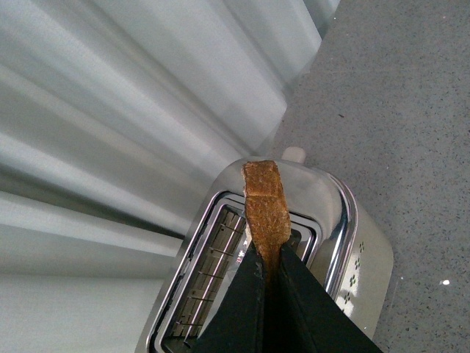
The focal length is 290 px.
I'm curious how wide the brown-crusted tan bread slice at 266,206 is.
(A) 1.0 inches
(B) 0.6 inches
B
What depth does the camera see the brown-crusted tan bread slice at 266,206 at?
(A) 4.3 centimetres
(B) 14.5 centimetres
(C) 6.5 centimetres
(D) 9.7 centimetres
D
